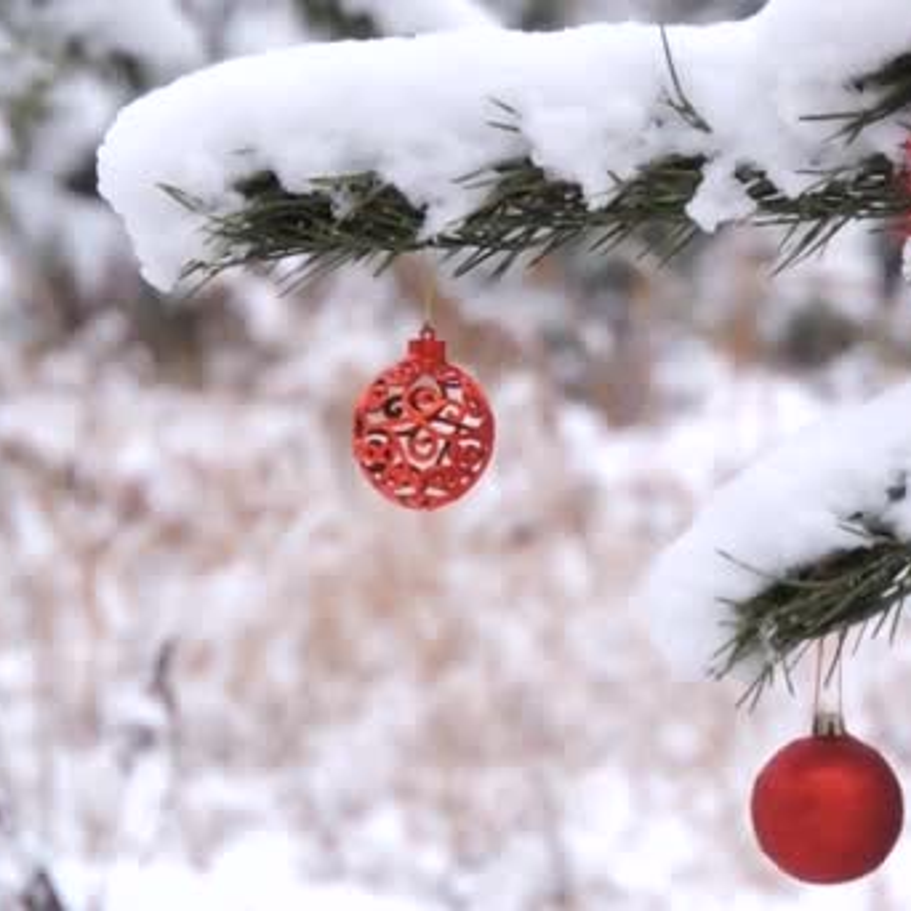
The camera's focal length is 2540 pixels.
how wide is the red christmas ornament at x=422, y=427, more than 8.8 centimeters?
no
I'm about to grab the ornament string at x=824, y=683. How wide is it?
~1.2 centimeters
Between the pine branch at x=632, y=201 and the ornament string at x=824, y=683, how far is it?
~19.5 centimeters
distance from camera to the red christmas ornament at x=422, y=427?
~102.6 centimeters
